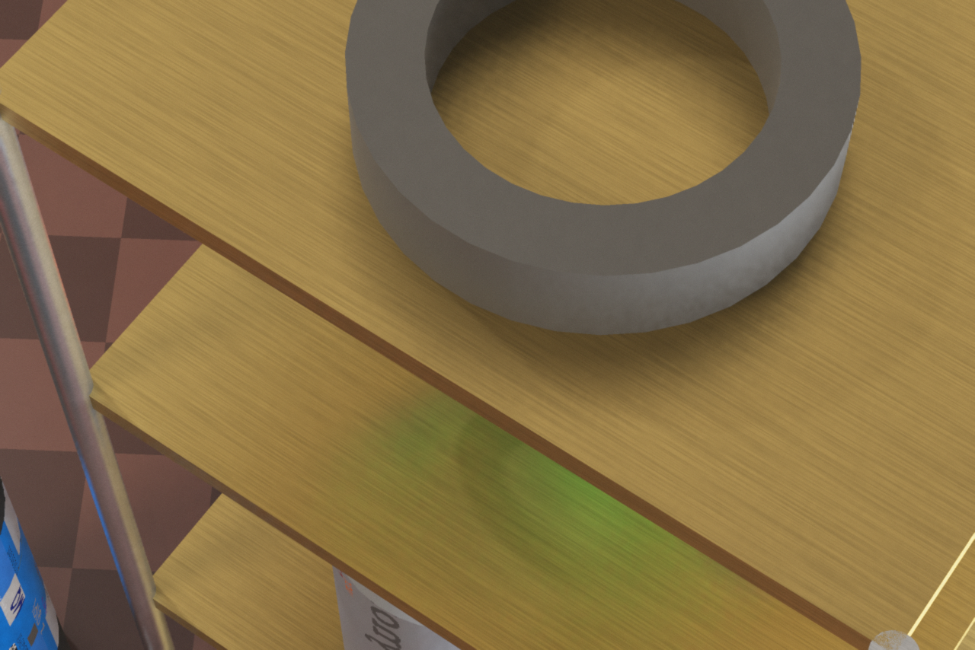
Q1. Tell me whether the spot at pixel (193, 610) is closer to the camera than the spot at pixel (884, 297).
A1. No.

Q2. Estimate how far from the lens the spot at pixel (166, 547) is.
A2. Roughly 37.0 in.

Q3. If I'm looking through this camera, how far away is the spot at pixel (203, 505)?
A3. Roughly 37.3 in.

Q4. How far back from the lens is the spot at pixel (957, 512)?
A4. Roughly 18.8 in.

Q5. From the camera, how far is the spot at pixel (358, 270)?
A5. Roughly 19.9 in.

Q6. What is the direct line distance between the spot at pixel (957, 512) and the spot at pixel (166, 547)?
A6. Roughly 20.3 in.

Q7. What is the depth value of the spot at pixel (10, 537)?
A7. Roughly 31.1 in.

